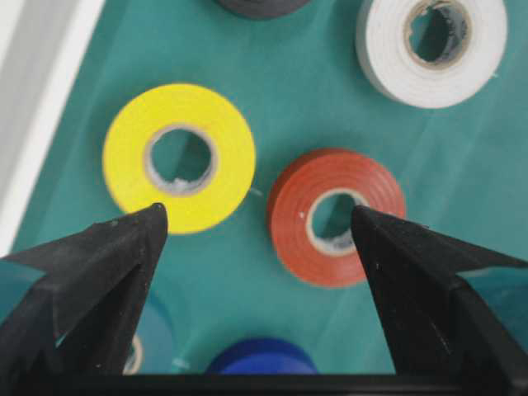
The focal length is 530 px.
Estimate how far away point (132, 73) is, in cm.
27.0
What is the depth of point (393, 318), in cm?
13.4
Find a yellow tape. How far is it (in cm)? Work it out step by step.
Location: (196, 205)
Edges: (112, 124), (248, 189)
Apparent size = √((248 - 112)² + (189 - 124)²) = 151 px
Physical size ≈ 7.5 cm
Distance from the camera = focal length × physical size / apparent size = 530 × 7.5 / 151 = 26.3 cm
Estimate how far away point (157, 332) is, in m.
0.282
